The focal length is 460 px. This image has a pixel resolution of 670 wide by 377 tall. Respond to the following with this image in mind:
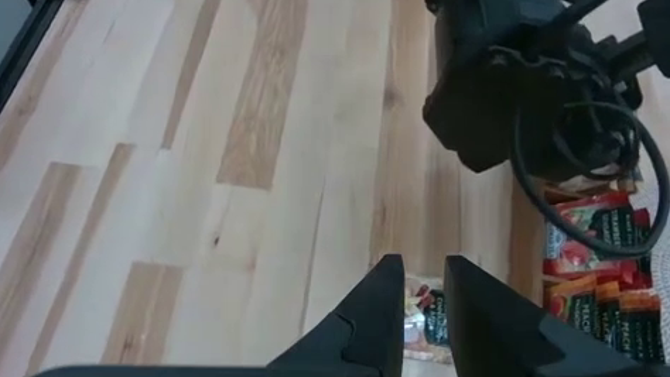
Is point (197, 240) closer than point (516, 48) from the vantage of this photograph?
No

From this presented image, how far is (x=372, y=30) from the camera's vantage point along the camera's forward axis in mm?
486

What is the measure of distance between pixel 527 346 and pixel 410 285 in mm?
304

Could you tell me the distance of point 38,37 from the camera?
0.45 meters

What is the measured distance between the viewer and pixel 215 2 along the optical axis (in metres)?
0.48

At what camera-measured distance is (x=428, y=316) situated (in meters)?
0.35

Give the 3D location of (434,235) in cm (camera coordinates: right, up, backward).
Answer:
(8.5, -4.0, -38.4)

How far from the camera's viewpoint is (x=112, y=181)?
38.6 centimetres

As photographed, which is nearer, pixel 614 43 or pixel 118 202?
pixel 614 43

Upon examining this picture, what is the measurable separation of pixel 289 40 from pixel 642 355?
1.328ft

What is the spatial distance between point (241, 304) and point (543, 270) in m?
0.23

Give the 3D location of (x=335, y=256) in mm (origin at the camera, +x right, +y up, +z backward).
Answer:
(1, -54, -369)

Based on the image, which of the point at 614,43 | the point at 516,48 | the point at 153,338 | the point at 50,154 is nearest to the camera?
the point at 516,48

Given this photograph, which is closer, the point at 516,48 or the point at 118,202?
the point at 516,48

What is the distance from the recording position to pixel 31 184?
38.0cm

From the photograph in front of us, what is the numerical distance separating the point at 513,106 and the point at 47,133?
372 mm

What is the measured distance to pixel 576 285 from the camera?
0.31 metres

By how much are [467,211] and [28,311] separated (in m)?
0.34

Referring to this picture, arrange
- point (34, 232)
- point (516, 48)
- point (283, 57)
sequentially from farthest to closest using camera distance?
point (283, 57), point (34, 232), point (516, 48)

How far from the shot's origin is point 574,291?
0.31 m

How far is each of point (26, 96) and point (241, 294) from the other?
0.841 feet

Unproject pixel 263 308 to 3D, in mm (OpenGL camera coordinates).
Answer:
(-52, -89, -347)

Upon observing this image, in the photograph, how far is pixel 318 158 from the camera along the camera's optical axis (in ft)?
1.34
